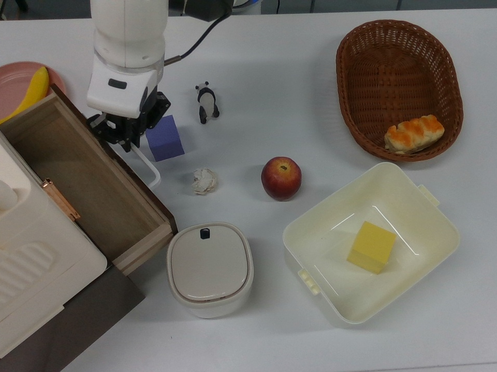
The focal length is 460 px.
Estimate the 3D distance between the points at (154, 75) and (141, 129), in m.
0.17
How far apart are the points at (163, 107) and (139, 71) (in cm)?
15.6
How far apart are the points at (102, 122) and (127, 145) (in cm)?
8.5
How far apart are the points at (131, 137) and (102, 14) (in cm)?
29.6
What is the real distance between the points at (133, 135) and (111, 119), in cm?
9.6
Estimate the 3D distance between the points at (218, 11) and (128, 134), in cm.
25.2
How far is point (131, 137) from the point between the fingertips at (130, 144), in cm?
1.3
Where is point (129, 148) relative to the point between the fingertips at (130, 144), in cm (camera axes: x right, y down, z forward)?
0.3, 0.7, -1.4
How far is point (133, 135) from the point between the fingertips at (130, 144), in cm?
2.3
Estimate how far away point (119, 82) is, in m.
0.57
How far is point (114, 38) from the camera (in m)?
0.53
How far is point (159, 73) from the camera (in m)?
0.61
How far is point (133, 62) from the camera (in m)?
0.56
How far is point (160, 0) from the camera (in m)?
0.51
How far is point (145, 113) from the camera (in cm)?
69.9
